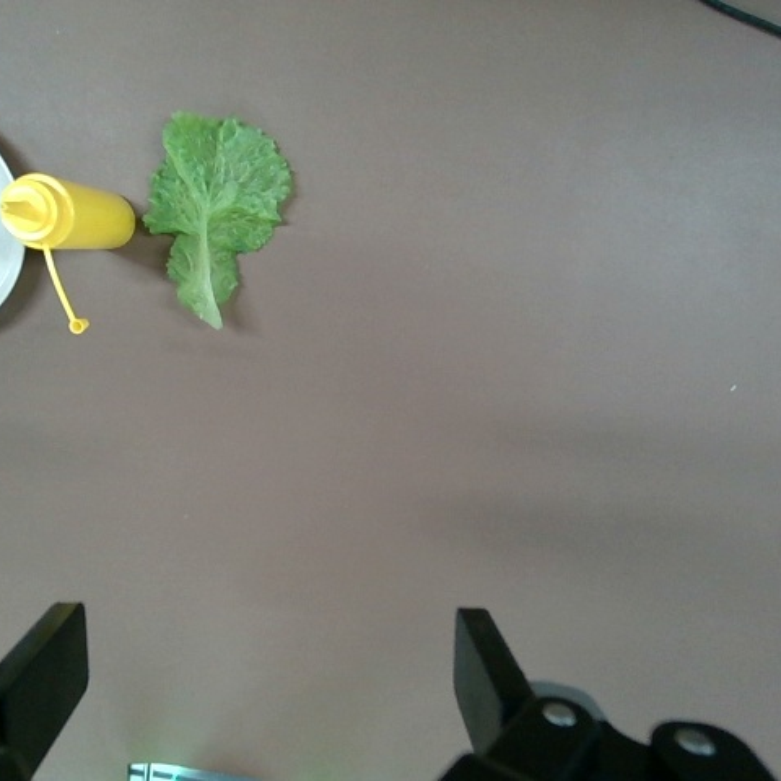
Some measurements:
> right of the claw: the green lettuce leaf? Return a boolean.
False
> Along the line the hand is pointing, how far ahead of the fingertips does the green lettuce leaf lie? Use inches.
14.9 inches.
> For the green lettuce leaf, give the up-or-down offset from the gripper's boresight in the wrist image. Use inches.
Up 7.5 inches.
